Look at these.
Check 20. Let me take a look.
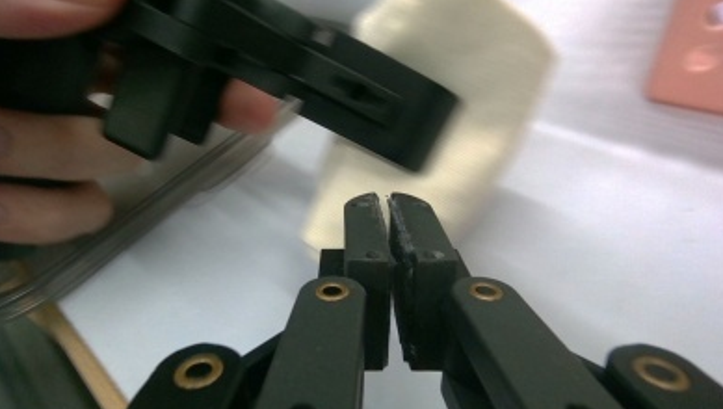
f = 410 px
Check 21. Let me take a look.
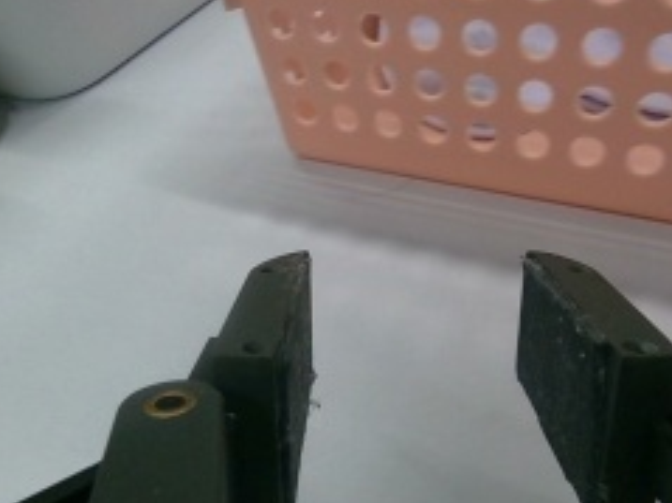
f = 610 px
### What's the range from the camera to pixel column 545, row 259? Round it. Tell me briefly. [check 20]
13 cm from the camera.

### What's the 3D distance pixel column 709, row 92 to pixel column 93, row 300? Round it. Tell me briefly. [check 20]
I get 24 cm.

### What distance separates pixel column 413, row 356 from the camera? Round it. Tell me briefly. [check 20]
That's 8 cm.

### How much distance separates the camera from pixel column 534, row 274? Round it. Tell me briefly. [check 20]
Approximately 13 cm.

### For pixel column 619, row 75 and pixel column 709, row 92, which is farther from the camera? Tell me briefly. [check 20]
Pixel column 619, row 75, it's more distant.

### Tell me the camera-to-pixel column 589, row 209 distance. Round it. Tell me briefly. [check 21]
18 cm, roughly.

